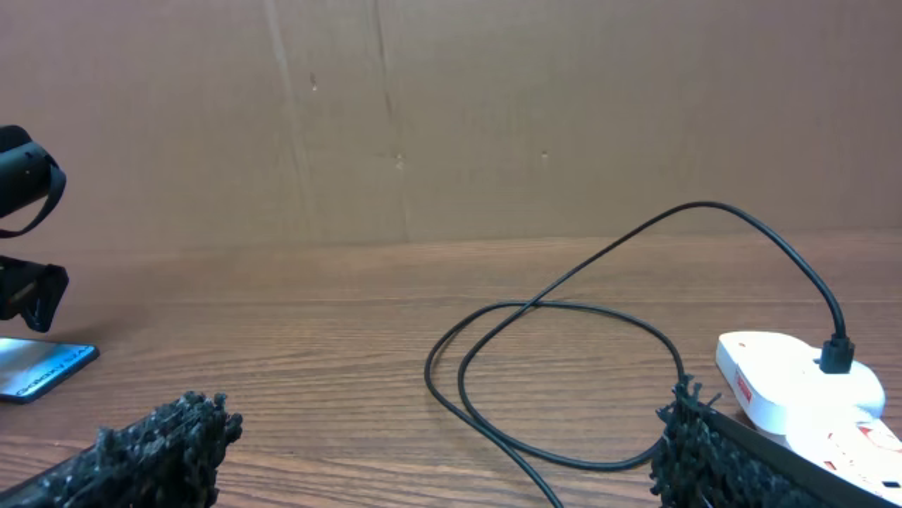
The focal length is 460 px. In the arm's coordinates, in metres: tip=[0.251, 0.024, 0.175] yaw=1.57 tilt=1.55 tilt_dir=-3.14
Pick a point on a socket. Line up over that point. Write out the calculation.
Socket: pixel (789, 388)
Going straight down, the gripper lands: below the picture
Error right in the picture ≈ 0.192 m
Error up in the picture ≈ 0.142 m
Picture right, in the arm's axes = (cos(yaw), sin(yaw)) = (cos(1.57), sin(1.57)) = (0.001, 1.000)
Picture up, in the arm's axes = (-sin(yaw), cos(yaw)) = (-1.000, 0.001)
Move = error right * picture right + error up * picture up = 0.192 * (0.001, 1.000) + 0.142 * (-1.000, 0.001) = (-0.142, 0.192) m
Target = tip + move = (0.251, 0.024) + (-0.142, 0.192) = (0.109, 0.216) m
Length of the move = sqrt((-0.142)^2 + 0.192^2) = 0.239 m
Lined up to begin with (within 0.02 m)? 0.239 >= 0.02, so no
